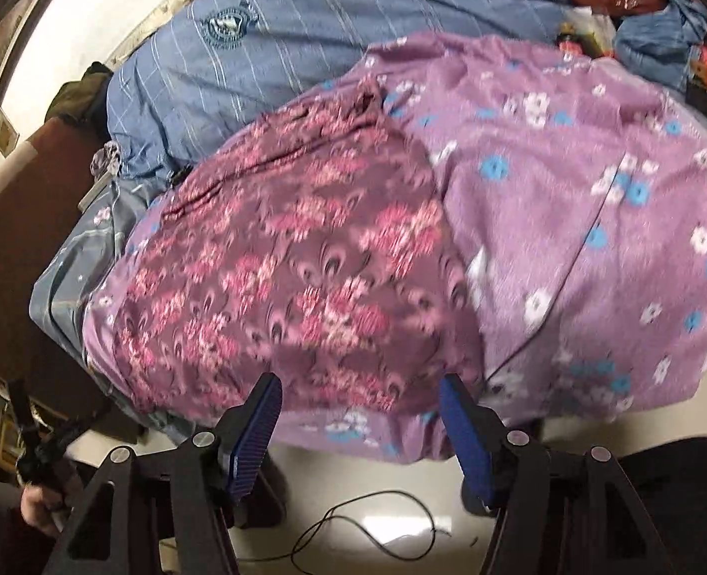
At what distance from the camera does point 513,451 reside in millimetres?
64

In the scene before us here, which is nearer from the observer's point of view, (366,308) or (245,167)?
(366,308)

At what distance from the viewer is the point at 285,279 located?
0.800 feet

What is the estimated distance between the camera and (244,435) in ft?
0.249

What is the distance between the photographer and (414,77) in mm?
375

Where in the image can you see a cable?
[366, 530]

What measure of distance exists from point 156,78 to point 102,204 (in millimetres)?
349

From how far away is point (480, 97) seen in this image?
27.2 cm

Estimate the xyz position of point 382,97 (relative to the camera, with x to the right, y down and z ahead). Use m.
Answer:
(0.040, -0.266, 0.370)

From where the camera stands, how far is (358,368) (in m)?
0.230

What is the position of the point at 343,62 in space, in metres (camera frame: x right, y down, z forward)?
(-0.021, -0.429, 0.473)

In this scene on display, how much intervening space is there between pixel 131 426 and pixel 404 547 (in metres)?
0.760

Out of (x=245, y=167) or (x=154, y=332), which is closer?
(x=154, y=332)

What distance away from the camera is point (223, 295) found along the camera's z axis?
271 millimetres

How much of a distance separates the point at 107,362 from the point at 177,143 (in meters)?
0.539

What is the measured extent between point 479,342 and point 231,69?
68.8 cm

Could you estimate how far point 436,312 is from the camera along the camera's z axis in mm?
191

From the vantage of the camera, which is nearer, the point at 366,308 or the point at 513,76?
the point at 366,308
